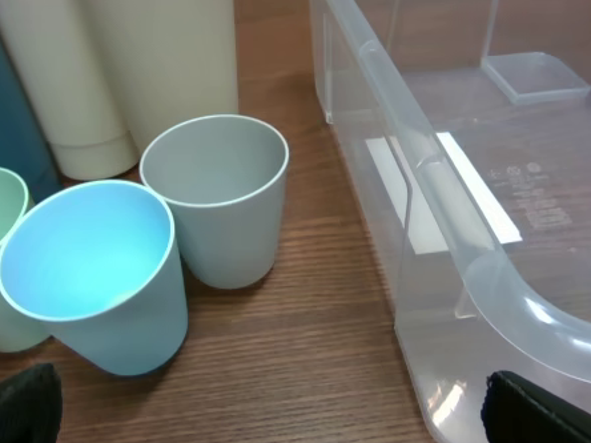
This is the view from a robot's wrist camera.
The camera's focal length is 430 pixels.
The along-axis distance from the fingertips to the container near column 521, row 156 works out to 25.7 centimeters.
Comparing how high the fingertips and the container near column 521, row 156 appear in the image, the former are lower.
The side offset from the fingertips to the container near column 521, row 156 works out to 19.1 centimeters to the right.
